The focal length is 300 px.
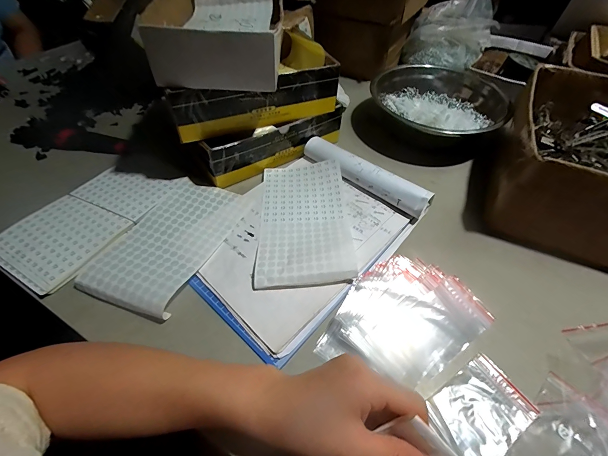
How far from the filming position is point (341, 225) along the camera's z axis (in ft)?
1.38

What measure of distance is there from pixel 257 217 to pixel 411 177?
0.27 m

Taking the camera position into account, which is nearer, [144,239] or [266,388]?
[266,388]

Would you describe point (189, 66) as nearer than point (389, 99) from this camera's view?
Yes

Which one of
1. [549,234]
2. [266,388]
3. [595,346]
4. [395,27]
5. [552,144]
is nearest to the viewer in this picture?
[266,388]

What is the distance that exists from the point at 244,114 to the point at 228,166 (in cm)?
7.7

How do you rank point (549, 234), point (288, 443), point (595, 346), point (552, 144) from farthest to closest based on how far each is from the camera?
point (552, 144)
point (549, 234)
point (595, 346)
point (288, 443)

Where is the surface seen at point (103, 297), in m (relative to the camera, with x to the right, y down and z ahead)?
(-0.230, 0.079, 0.347)

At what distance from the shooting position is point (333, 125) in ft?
1.73

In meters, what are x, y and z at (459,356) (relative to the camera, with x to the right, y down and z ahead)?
(0.167, 0.138, 0.327)

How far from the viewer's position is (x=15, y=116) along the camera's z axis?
560mm

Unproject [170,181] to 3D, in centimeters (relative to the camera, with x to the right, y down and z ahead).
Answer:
(-20.7, -7.2, 46.8)

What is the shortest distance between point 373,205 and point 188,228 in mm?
266

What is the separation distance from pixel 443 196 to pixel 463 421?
12.20 inches

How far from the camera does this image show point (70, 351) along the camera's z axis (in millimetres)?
275

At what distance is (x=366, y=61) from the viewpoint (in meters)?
0.69

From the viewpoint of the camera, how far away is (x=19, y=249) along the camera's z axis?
37.7cm

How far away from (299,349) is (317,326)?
0.105 feet

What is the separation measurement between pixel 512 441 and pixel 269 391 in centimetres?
23.3

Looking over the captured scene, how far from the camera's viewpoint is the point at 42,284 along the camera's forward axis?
13.85 inches

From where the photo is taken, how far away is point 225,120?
0.42m

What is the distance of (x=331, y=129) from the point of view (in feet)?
1.74

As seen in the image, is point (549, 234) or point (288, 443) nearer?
point (288, 443)
